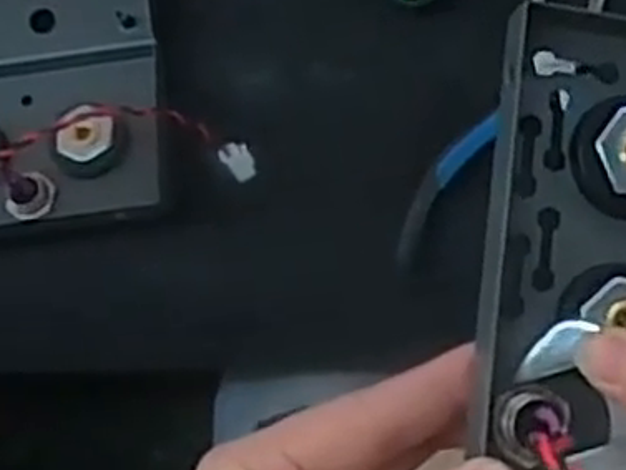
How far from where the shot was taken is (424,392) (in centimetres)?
26.8

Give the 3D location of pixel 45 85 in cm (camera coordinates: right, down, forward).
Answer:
(-11.0, -6.2, 46.1)

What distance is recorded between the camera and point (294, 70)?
46.4cm

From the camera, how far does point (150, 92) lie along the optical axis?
446 mm

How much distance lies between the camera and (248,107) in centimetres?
46.6

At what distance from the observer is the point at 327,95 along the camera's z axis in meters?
0.464

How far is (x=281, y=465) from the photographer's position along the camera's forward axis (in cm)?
26.5

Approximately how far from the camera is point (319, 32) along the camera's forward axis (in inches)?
18.14

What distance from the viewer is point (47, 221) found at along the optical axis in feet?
1.453

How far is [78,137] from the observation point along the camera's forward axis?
44.1 cm

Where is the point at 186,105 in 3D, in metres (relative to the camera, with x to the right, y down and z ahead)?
(-0.052, -0.054, 0.464)
